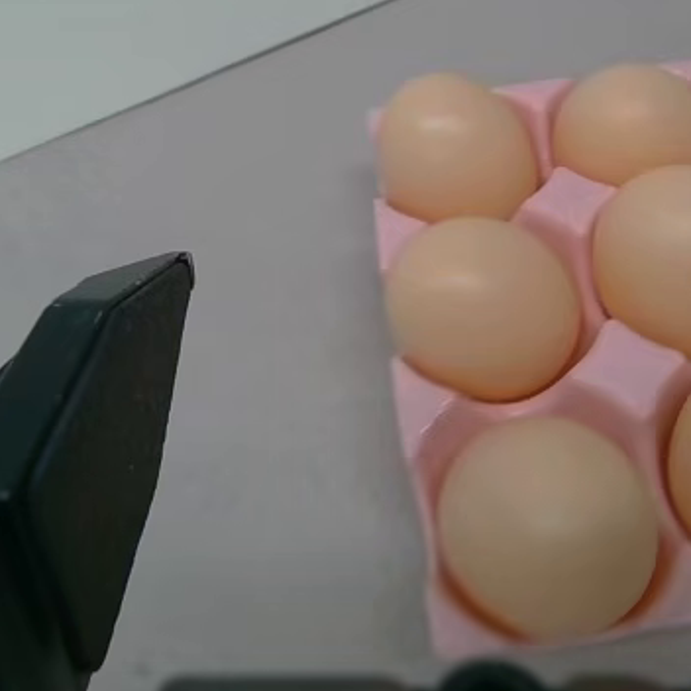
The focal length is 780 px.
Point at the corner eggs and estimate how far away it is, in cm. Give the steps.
Location: (481, 307)
Edge pixels: (387, 310), (582, 310)
Size in the image = 582 - 387 = 195 px
Real size ~ 4.0 cm
Depth = focal length * real size / size in the image = 780 * 4.0 / 195 = 16.0 cm
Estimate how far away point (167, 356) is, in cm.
9.5
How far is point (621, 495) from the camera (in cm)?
13.0
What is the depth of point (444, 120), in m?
0.183
